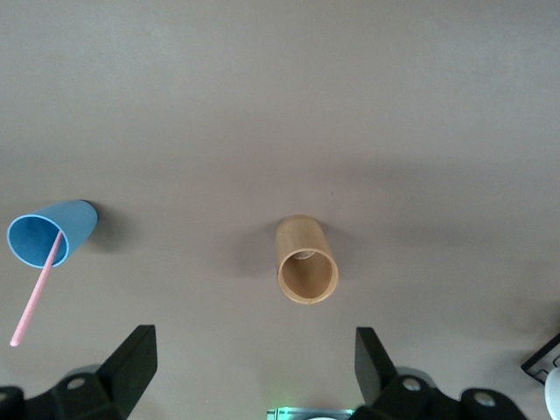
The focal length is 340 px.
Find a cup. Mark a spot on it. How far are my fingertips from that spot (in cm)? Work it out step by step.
Where the fingertips would meet: pixel (259, 334), depth: about 16.4 cm
Cup: pixel (48, 235), depth: about 49.5 cm
Forward = object depth - fingertip depth = 49.5 - 16.4 = 33.1 cm
Right of the fingertips: about -33.4 cm
Down from the fingertips: about -2.4 cm
Distance = sqrt(forward^2 + right^2 + down^2) = sqrt(33.1^2 + (-33.4)^2 + (-2.4)^2) = 47.1 cm
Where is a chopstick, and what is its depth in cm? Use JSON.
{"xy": [38, 294], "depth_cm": 43.3}
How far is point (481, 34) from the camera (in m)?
0.465
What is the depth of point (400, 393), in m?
0.100
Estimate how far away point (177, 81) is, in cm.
48.0
